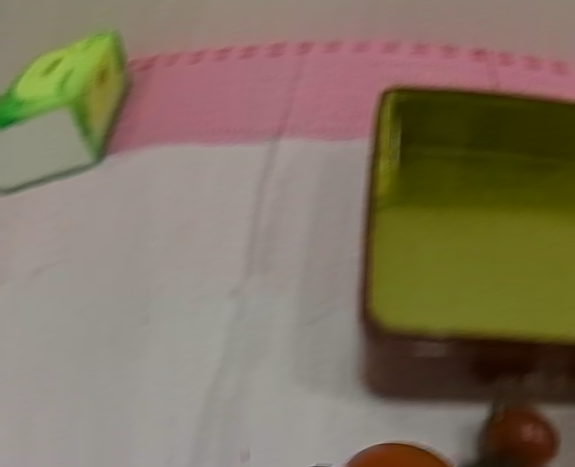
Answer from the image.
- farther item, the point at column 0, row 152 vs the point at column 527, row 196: the point at column 0, row 152
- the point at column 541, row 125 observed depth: 27.6 centimetres
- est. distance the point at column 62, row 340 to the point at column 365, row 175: 19.9 centimetres
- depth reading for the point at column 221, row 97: 39.4 centimetres
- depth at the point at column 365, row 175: 30.0 centimetres
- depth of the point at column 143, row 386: 21.9 centimetres
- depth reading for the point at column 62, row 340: 24.6 centimetres
